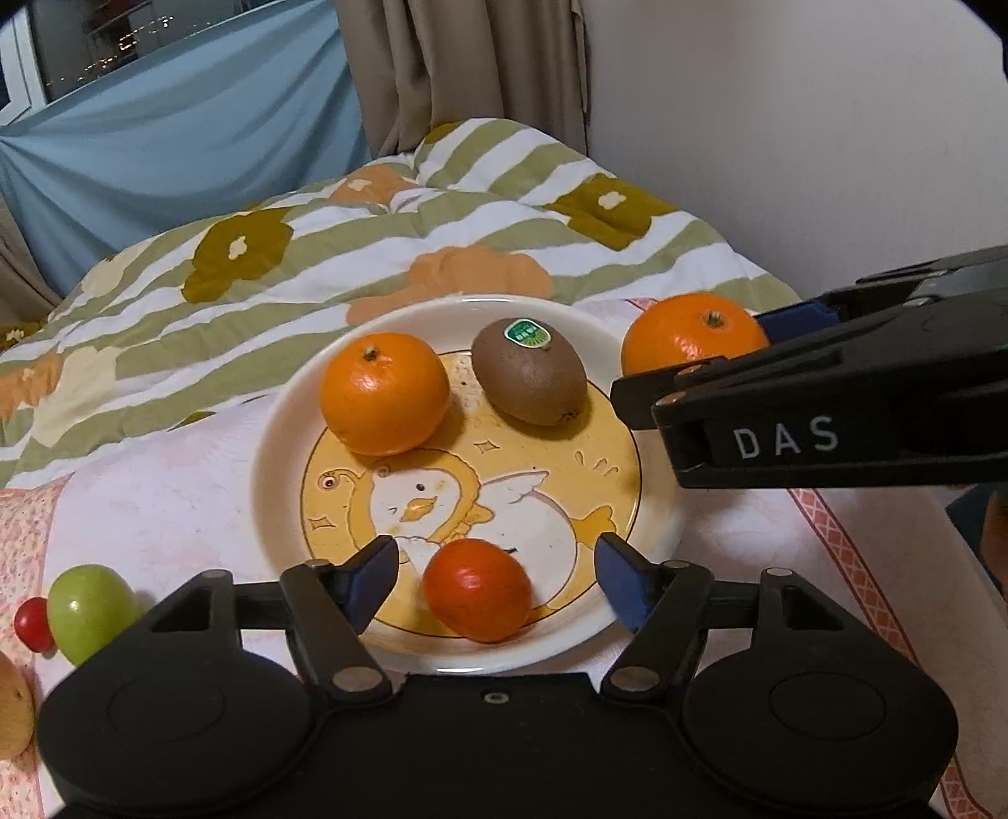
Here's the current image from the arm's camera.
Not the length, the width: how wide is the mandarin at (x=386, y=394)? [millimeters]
Around 59 mm across.

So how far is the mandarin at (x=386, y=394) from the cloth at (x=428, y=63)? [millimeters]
Looks like 1047 mm.

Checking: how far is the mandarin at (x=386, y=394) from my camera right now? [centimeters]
Around 20 cm.

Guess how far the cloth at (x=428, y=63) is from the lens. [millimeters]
That's 817 mm.

